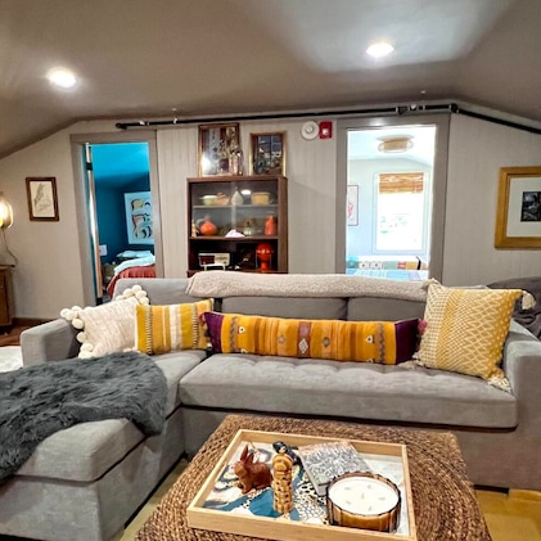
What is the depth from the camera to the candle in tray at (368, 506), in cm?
114.7
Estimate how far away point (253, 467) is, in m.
1.289
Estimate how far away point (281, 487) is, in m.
1.208
